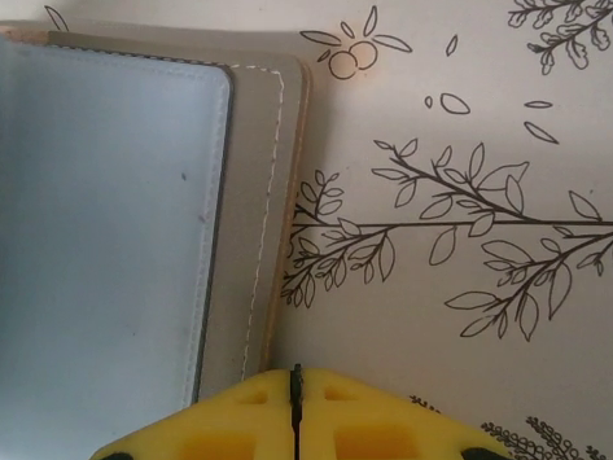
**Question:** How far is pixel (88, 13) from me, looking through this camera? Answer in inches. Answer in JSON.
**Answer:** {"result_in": 4.0}

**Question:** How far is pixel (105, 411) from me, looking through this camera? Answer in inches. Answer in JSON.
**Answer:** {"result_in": 4.1}

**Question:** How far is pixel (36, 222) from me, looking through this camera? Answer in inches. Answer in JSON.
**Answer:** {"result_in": 4.0}

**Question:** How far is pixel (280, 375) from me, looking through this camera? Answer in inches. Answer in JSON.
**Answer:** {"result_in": 3.5}

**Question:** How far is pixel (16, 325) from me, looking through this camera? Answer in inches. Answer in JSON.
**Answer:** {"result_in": 4.2}

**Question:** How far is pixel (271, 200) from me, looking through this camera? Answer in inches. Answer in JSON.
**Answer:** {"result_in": 3.5}

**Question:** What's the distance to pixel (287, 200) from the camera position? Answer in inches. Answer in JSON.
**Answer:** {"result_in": 3.5}

